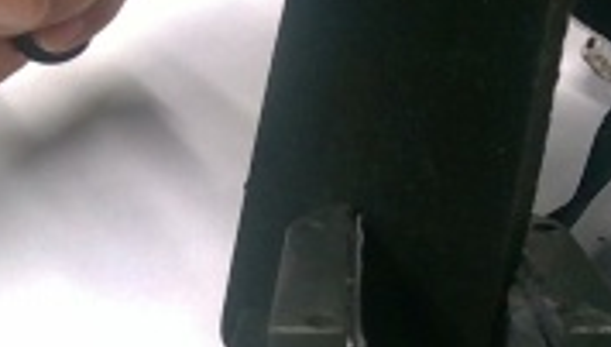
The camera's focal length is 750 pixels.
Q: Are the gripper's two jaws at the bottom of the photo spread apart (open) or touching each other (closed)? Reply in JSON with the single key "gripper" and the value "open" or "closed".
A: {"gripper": "open"}
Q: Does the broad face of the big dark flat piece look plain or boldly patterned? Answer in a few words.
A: Plain, with no bold pattern
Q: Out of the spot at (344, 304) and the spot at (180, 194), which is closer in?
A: the spot at (344, 304)
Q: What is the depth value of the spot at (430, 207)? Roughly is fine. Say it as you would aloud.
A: eight centimetres
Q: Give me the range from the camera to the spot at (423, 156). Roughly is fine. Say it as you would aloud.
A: nine centimetres
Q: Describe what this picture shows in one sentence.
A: A large, dark, flat piece stands at the grey jaws of a gripper over a pale surface, with part of a person's hand at the upper left.
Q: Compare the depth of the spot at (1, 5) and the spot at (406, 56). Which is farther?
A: the spot at (1, 5)
